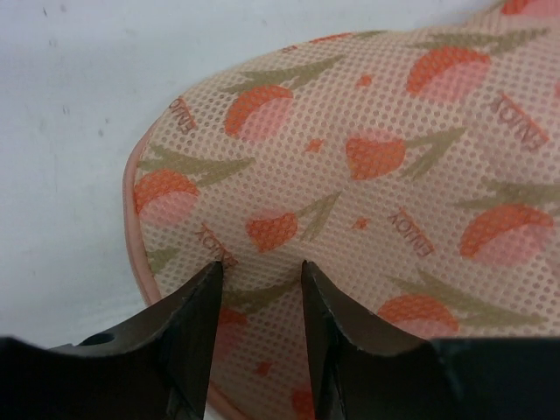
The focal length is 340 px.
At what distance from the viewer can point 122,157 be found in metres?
0.159

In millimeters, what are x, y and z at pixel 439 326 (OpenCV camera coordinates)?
(62, 46, 136)

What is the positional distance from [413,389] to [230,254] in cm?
11.2

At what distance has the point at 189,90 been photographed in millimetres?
154

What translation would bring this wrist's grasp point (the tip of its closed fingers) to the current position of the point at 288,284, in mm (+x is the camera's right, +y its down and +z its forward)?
(9, 6, -3)

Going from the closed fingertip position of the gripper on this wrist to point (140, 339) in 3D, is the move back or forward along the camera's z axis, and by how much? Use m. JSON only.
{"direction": "back", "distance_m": 0.076}

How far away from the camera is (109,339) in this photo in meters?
0.072

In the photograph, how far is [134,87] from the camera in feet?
0.522

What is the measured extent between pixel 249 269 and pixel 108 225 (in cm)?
7.1

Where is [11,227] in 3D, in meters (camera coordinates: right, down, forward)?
(-0.125, 0.007, 0.154)

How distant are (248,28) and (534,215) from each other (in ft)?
0.493

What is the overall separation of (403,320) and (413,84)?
0.098 metres

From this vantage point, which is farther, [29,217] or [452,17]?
[452,17]

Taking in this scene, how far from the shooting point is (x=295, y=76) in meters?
0.149

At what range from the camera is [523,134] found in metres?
0.131

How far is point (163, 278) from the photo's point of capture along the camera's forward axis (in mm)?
149

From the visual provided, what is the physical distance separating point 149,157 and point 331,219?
0.084 m

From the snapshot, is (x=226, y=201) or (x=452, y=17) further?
(x=452, y=17)

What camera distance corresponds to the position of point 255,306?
146 millimetres

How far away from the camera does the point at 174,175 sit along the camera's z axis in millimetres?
147

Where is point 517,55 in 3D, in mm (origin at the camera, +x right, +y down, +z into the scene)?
(94, -64, 137)

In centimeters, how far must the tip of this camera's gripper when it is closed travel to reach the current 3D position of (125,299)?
7.1

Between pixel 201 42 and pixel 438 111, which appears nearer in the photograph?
pixel 438 111

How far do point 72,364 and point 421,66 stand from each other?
0.502ft

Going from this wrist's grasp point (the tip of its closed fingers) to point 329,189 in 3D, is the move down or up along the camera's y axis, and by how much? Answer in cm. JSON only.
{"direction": "up", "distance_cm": 3.4}
